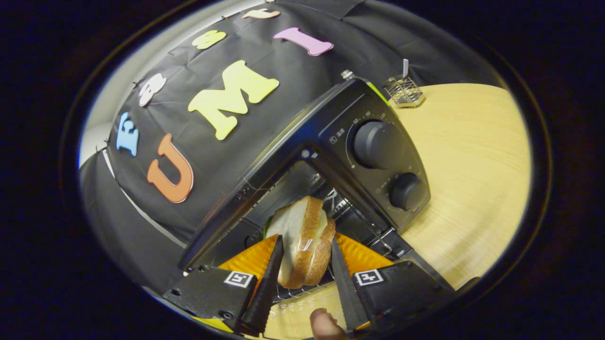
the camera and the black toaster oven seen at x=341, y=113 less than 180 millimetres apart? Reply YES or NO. YES
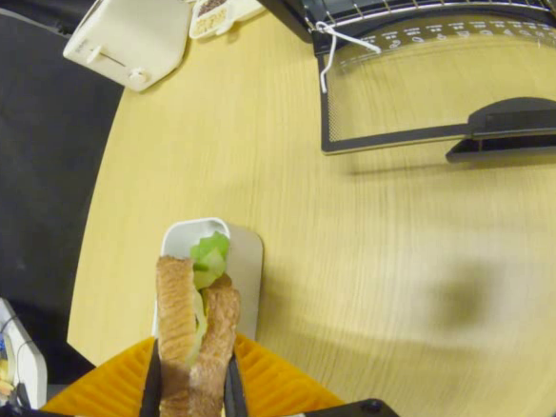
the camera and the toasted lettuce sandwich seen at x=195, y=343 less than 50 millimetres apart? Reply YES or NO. NO
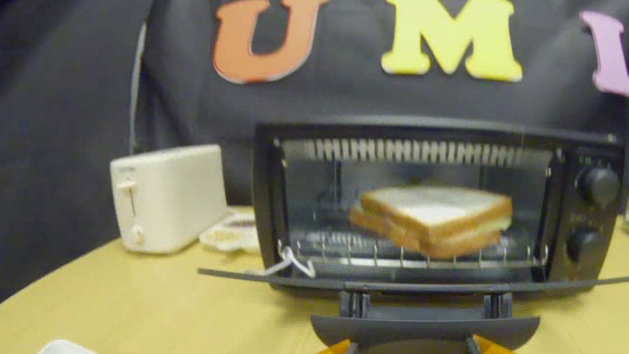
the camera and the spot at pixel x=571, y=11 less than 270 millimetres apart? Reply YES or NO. NO
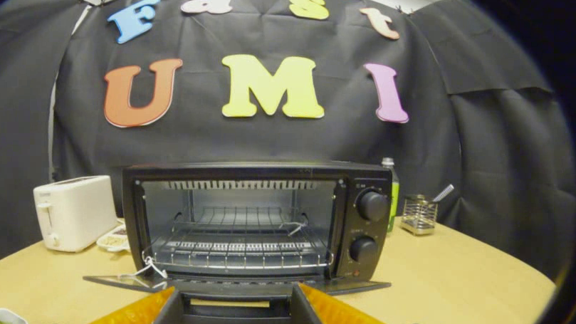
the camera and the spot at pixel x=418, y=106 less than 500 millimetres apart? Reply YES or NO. NO
